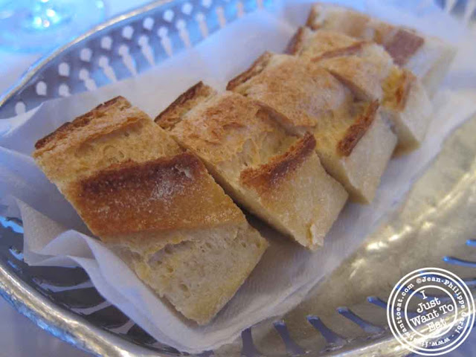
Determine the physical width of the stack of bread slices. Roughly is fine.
74 millimetres
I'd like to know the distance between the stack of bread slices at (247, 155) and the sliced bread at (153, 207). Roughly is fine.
44 millimetres
